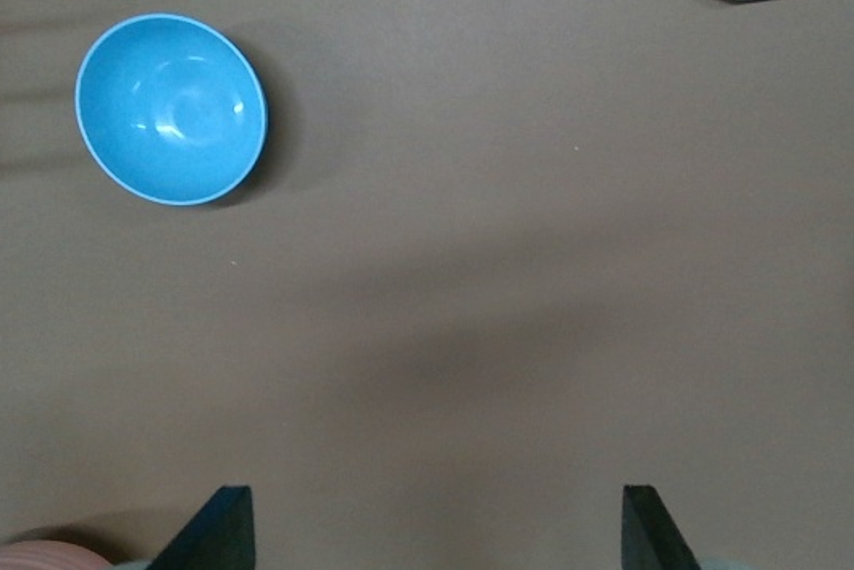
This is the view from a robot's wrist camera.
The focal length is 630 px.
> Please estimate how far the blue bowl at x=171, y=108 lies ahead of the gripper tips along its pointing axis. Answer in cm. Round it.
34 centimeters
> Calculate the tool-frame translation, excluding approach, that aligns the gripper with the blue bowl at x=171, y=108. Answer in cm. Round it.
23 centimeters to the left, 15 centimeters up
